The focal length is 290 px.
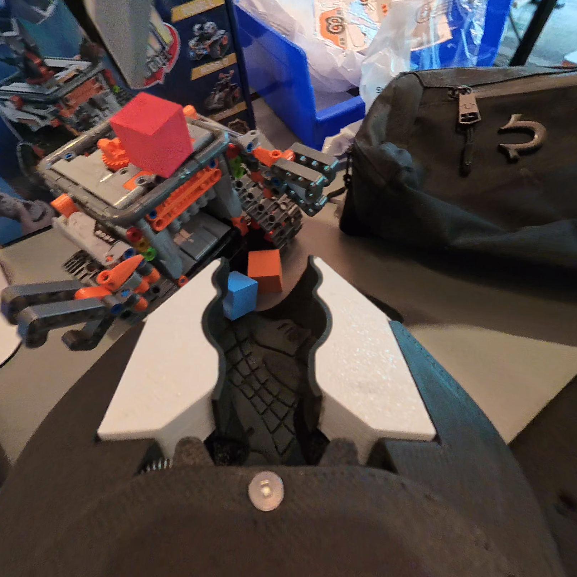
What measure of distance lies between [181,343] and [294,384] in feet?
0.35

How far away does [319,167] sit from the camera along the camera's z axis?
16.9 cm

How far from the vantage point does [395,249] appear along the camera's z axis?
254mm

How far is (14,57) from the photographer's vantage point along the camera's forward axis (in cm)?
20.8

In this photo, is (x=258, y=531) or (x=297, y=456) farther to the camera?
(x=297, y=456)

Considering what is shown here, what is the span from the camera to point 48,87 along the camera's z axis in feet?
0.75

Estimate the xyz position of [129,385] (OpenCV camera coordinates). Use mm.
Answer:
(-40, 24, 69)

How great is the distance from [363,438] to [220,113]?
341 millimetres

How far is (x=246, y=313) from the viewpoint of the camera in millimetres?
219

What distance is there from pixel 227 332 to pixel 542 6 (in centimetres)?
145.7

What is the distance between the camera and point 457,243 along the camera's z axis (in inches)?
6.91

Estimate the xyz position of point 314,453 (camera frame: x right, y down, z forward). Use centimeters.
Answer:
(1.2, 8.6, 15.1)

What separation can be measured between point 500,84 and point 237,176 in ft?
0.71

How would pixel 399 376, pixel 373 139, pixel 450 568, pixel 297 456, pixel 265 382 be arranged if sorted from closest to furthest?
pixel 450 568, pixel 399 376, pixel 297 456, pixel 265 382, pixel 373 139

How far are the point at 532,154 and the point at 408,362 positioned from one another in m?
0.24

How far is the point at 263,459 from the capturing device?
15.2cm

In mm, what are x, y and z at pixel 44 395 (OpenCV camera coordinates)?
(-190, 84, 210)

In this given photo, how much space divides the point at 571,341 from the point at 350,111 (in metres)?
0.26

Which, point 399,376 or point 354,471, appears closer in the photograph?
point 354,471

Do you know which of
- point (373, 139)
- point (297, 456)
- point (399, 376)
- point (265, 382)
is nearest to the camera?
point (399, 376)

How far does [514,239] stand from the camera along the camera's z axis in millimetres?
173

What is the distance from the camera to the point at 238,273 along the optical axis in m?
0.23
